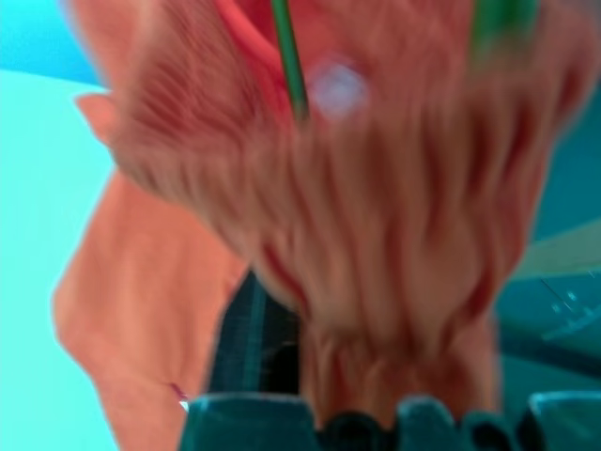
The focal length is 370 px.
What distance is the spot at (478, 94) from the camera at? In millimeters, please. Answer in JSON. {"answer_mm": 102}
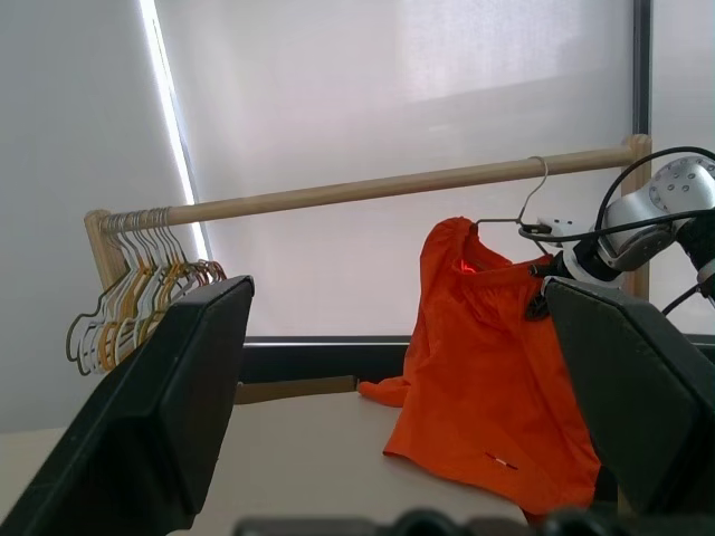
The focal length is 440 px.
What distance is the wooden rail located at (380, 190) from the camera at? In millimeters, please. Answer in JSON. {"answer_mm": 693}
